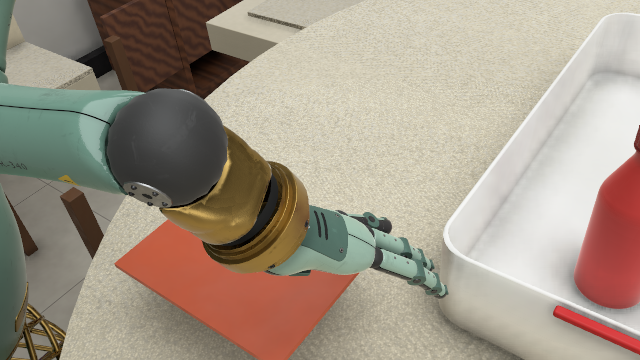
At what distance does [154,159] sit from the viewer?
25.2 centimetres

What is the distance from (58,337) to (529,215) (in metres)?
0.725

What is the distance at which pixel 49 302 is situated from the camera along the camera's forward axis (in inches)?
60.22

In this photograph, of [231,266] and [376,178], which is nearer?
[231,266]

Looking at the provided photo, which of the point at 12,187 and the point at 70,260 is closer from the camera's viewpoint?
the point at 70,260

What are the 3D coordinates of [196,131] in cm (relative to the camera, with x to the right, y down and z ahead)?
(-5.5, -2.2, 25.9)

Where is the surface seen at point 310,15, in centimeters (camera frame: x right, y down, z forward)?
(-2.4, -41.2, 145.3)

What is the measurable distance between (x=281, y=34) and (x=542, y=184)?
93.8 cm

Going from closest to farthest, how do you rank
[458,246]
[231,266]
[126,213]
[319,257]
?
1. [231,266]
2. [319,257]
3. [458,246]
4. [126,213]

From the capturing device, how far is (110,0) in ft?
6.782

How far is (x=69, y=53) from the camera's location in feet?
7.752

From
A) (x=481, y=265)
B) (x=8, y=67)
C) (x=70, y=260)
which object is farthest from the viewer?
(x=70, y=260)

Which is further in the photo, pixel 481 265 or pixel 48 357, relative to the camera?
pixel 48 357

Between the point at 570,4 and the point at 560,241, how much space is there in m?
0.532

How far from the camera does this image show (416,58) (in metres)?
0.841

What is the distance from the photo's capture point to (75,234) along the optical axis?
67.59 inches

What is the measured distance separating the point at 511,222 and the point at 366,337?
0.638 feet

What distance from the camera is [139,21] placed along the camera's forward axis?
1823 mm

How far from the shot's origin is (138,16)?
71.41 inches

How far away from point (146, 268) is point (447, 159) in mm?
353

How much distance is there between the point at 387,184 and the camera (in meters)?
0.642

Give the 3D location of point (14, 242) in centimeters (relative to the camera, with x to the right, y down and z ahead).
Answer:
(-33.3, 6.8, 63.1)

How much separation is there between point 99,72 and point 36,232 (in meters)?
0.910
